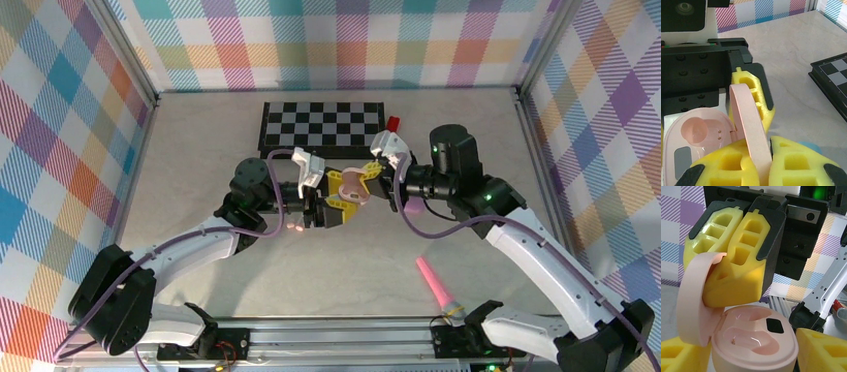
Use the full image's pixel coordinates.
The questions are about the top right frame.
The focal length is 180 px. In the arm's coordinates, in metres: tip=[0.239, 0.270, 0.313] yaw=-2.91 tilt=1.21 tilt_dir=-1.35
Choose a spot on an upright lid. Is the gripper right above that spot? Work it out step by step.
Upright lid: pixel (750, 123)
Going straight down, the gripper lands at: (763, 145)
Error right in the image ≈ -0.007 m
Error up in the image ≈ -0.003 m
Image right, in the arm's axes = (cos(yaw), sin(yaw)) = (cos(-2.91), sin(-2.91)) = (-0.973, -0.230)
Image up, in the arm's axes = (-sin(yaw), cos(yaw)) = (0.230, -0.973)
Move = error right × image right + error up × image up = -0.007 × (-0.973, -0.230) + (-0.003) × (0.230, -0.973) = (0.006, 0.005) m
New position = tip + move = (0.239, 0.270) + (0.006, 0.005) = (0.245, 0.275) m
Distance to move = √(0.006² + 0.005²) = 0.008 m
Lined up (within 0.02 m)? 0.008 < 0.02, so yes
